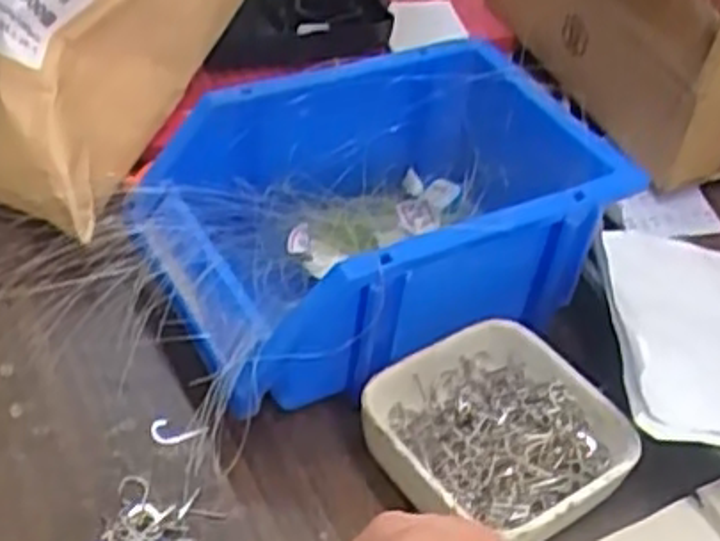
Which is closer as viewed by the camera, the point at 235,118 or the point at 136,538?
the point at 136,538

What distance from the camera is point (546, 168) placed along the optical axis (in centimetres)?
45.6

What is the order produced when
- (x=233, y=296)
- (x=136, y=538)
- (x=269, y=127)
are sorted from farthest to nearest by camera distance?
1. (x=269, y=127)
2. (x=233, y=296)
3. (x=136, y=538)

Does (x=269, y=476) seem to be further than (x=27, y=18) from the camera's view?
No

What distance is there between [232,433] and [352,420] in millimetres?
47

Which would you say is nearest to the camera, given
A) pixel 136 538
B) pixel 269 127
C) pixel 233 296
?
pixel 136 538

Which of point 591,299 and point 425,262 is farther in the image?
point 591,299

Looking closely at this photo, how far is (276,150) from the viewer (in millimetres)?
429

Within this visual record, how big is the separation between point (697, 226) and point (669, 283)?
59 mm

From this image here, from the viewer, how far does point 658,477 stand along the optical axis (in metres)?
0.362

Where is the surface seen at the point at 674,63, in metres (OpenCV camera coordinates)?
(0.150, -0.099, 0.473)

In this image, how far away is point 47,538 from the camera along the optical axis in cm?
34.0

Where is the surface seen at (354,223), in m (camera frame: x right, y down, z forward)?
(-0.002, -0.021, 0.442)

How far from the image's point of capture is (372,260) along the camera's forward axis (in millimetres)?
340

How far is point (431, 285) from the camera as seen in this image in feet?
1.190

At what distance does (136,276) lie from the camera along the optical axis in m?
0.379

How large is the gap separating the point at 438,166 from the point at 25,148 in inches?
7.48

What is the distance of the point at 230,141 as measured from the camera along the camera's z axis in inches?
16.28

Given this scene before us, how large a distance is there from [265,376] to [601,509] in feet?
0.429

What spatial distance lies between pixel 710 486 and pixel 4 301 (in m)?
0.283

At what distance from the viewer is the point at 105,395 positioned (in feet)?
1.279

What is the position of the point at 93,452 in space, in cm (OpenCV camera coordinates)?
(-10.0, 6.8, 37.0)

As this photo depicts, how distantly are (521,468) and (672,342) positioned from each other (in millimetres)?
101
